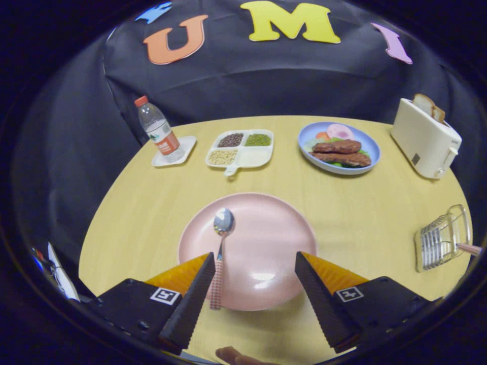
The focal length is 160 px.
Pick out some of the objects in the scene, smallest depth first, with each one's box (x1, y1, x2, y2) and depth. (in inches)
1. pink plate: [178, 193, 317, 311]; 9.0 in
2. plastic water bottle: [134, 96, 185, 163]; 12.7 in
3. white divided dish: [205, 129, 274, 176]; 14.9 in
4. blue plate: [298, 122, 380, 175]; 16.1 in
5. white coaster: [152, 136, 197, 167]; 18.6 in

